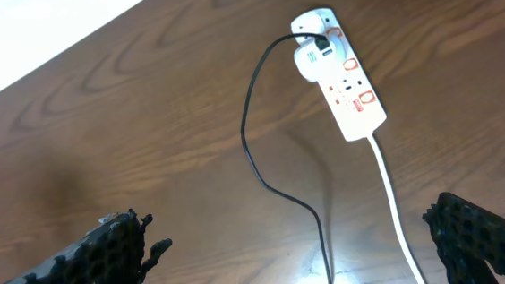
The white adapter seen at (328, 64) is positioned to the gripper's right.
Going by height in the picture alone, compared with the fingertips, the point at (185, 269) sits lower.
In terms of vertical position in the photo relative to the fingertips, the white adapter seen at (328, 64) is further up.
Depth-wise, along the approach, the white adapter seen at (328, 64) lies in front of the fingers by 32.6 centimeters.
